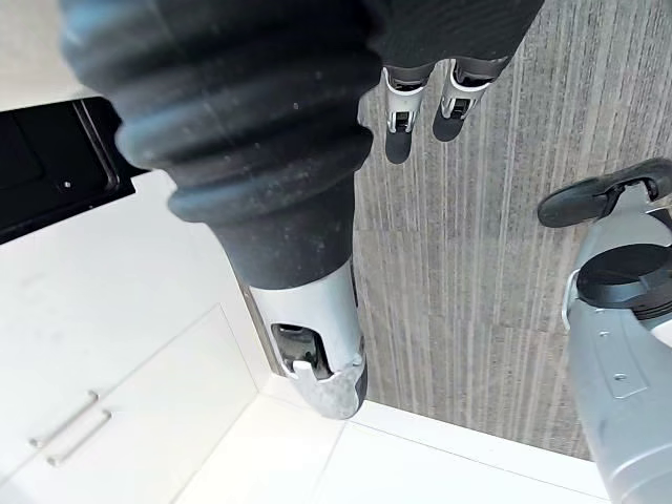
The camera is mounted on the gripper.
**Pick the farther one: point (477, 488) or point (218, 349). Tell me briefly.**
The farther one is point (218, 349).

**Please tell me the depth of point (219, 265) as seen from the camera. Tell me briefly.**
Approximately 109.3 cm.

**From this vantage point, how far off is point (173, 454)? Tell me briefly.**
Close to 95.1 cm.

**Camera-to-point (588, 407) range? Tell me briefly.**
Around 21.8 cm.

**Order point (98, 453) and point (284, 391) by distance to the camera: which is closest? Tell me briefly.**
That would be point (98, 453).

